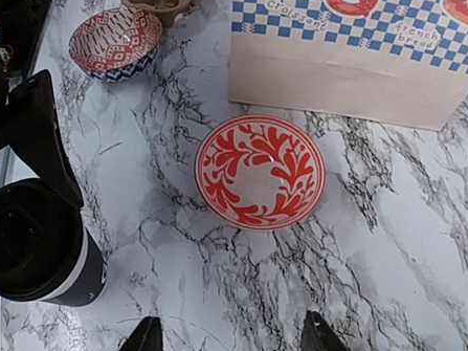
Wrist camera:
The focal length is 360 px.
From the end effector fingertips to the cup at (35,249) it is fifteen centimetres.
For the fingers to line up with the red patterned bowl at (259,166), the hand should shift three centimetres right.
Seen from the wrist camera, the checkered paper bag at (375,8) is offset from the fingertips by fourteen centimetres right.
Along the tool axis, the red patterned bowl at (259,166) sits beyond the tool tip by twenty-six centimetres.
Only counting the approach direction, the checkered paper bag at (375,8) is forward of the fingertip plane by twenty-six centimetres.
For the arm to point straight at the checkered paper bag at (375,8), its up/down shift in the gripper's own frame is seven centimetres up.
